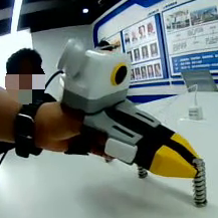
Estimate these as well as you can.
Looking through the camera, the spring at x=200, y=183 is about 20.4 centimeters away.
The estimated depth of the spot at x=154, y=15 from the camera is 306.2 centimeters.
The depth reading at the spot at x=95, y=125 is 21.9 centimeters.
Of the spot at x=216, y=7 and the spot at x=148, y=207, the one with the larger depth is the spot at x=216, y=7.
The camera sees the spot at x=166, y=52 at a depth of 303.6 centimeters.
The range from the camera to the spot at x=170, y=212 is 21.0 centimeters.
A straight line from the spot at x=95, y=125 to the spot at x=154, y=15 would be 327.4 centimeters long.
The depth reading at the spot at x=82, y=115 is 23.4 centimeters.
